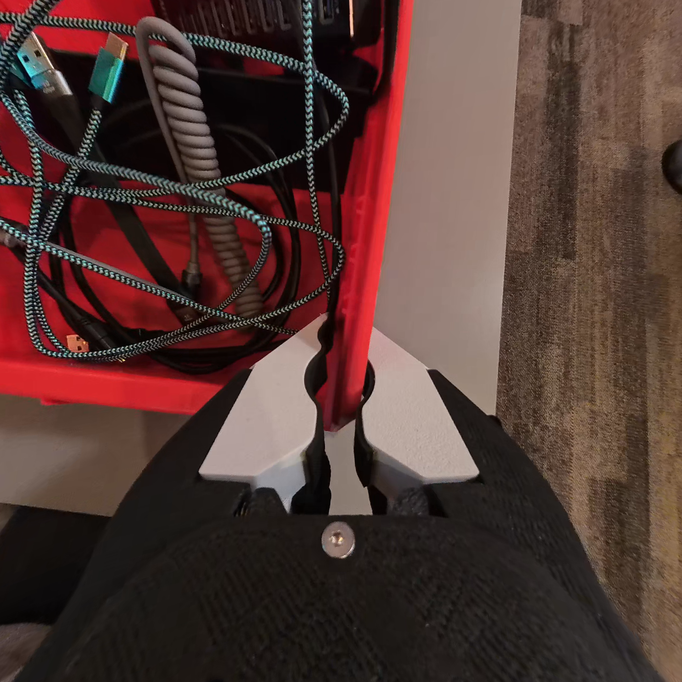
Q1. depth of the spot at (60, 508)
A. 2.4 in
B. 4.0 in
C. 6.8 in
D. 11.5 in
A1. C

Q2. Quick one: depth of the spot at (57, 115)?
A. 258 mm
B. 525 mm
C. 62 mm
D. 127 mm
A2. D

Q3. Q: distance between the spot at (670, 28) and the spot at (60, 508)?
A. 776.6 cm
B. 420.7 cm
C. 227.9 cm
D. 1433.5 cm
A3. C

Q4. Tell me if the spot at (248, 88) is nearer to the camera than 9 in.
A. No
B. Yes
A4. B

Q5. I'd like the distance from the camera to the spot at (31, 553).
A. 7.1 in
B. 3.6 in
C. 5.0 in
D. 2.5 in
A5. A

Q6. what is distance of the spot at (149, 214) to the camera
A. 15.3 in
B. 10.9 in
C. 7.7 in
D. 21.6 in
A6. C

